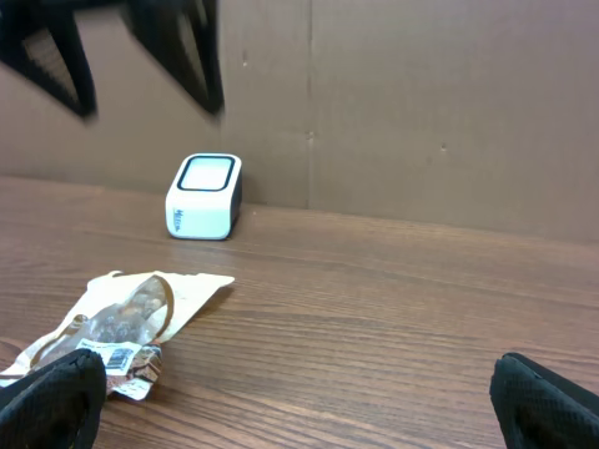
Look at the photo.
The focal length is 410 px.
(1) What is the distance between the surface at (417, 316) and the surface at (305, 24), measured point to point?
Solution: Approx. 41.0 cm
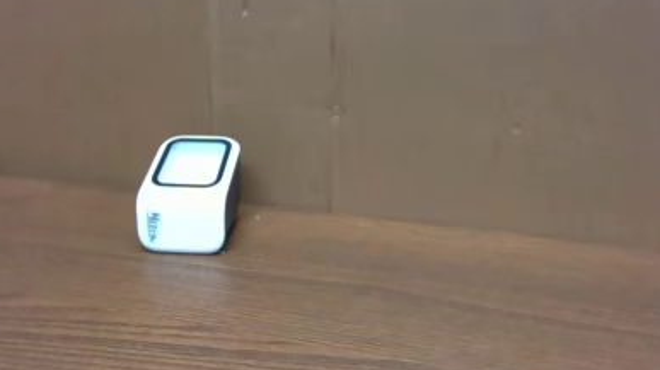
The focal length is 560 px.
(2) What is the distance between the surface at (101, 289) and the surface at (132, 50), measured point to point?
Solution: Approx. 30.8 cm
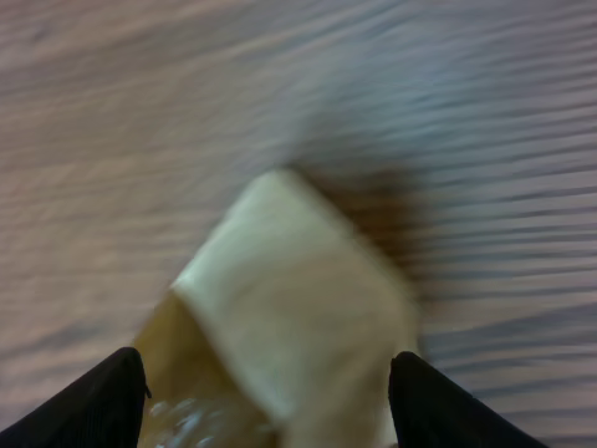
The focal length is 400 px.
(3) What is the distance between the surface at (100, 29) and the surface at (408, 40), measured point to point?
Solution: Approx. 9.8 cm
